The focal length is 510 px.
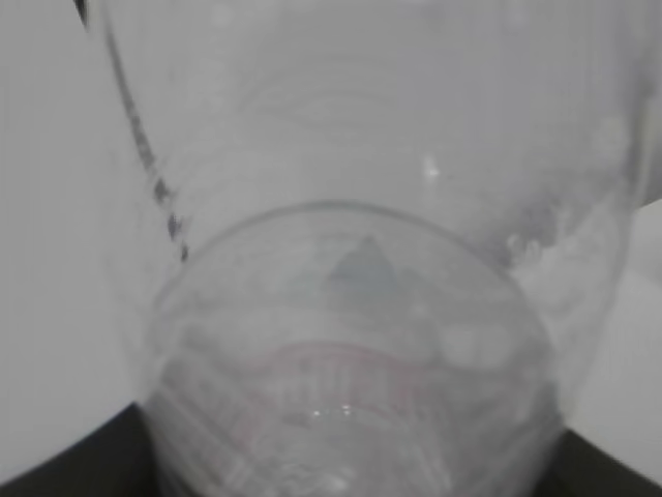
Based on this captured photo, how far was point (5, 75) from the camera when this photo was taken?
34.4 centimetres

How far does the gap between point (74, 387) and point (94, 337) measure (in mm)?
34

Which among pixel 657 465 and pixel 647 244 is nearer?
pixel 657 465

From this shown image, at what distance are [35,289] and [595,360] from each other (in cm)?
36.5

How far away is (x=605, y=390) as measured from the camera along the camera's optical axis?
0.312 m

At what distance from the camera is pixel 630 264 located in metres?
0.422

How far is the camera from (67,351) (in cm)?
33.5

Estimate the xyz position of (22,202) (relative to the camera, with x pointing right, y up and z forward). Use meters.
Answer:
(-0.199, 0.019, 0.331)

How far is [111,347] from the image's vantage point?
0.354m

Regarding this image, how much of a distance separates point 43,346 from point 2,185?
0.105 m

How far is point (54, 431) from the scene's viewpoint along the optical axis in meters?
0.341

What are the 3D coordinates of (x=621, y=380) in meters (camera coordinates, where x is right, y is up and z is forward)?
(0.178, -0.092, 0.316)

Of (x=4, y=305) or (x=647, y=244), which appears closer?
(x=4, y=305)

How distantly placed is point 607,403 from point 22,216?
0.379m

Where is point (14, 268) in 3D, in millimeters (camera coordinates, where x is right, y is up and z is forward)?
(-198, -23, 322)

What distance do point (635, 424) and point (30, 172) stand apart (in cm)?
39.7

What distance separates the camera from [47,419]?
0.336m

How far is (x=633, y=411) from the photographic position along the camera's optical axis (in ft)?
0.966

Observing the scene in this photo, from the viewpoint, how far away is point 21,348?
1.049 feet

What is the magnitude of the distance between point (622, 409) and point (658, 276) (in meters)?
0.149
